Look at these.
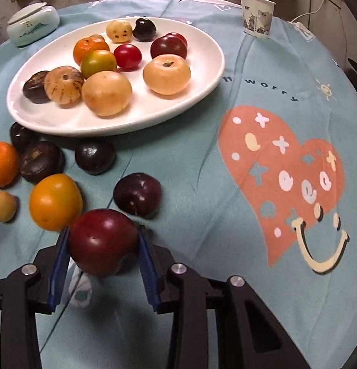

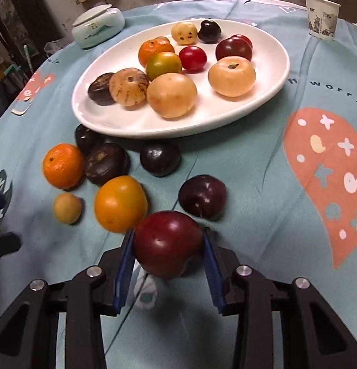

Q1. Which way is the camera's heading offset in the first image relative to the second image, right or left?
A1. right

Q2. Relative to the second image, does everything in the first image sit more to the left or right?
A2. left

